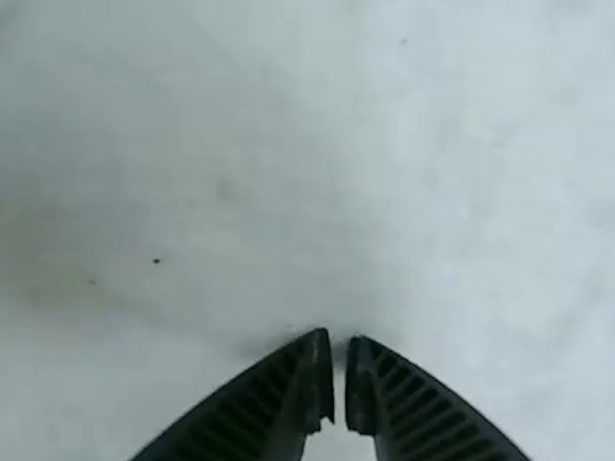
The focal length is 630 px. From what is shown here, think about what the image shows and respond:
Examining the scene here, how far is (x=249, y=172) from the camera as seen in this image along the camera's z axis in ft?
0.360

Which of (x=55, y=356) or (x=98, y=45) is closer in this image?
(x=98, y=45)

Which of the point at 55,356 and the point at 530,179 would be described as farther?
the point at 55,356

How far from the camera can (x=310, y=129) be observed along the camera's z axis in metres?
0.105

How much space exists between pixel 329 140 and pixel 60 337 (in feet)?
0.219

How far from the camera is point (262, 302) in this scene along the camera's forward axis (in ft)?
0.390

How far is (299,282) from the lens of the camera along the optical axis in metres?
0.116

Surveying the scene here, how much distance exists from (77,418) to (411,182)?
0.086m

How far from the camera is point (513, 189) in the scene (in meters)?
0.104

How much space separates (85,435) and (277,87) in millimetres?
86

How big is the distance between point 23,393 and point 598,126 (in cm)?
12.1

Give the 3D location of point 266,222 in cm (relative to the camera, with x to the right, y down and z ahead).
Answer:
(-0.7, -0.1, 11.3)

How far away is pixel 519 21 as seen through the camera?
9.4cm

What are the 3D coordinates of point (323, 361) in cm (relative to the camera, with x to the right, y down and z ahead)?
(0.3, 2.4, 11.6)

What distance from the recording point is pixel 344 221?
0.110m

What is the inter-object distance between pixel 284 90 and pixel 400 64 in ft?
0.062

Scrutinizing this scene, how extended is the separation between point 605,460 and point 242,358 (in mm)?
78

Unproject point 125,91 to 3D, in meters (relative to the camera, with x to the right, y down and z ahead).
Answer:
(-0.029, -0.022, 0.107)

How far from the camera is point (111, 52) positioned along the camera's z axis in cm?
10.5

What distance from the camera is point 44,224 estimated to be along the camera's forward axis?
0.118m

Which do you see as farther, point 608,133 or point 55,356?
point 55,356
